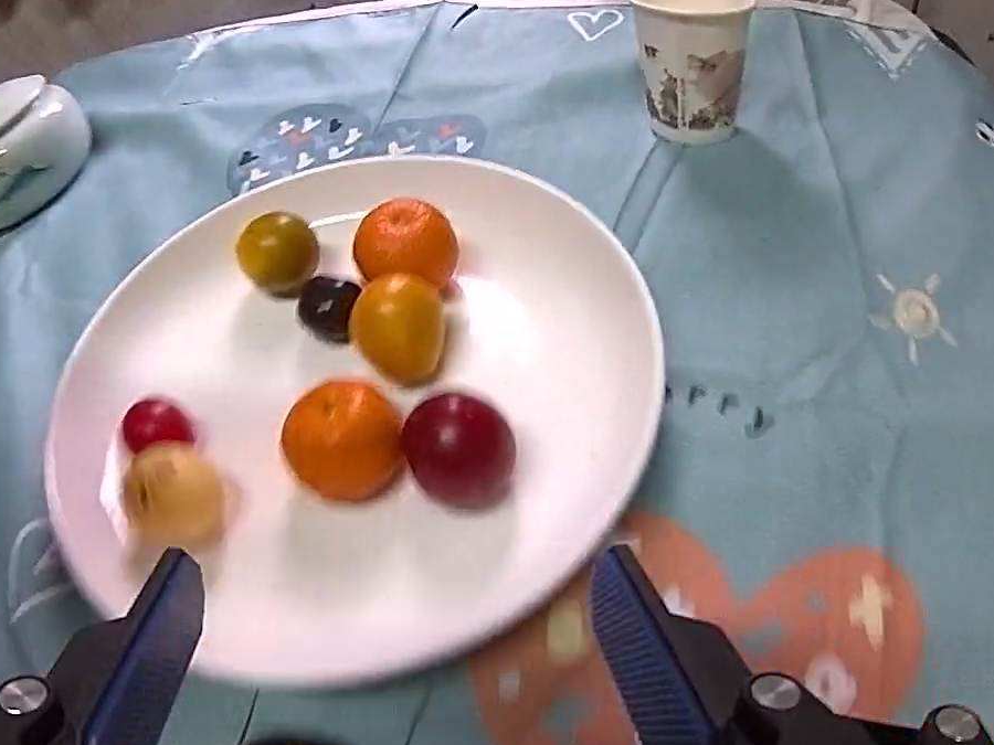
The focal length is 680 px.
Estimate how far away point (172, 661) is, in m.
0.090
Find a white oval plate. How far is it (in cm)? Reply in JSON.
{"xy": [320, 592], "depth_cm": 22.9}
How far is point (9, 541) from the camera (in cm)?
27.3
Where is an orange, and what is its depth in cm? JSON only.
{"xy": [339, 433], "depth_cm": 22.8}
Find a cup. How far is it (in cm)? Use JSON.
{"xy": [688, 24], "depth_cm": 28.4}
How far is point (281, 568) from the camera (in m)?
0.237
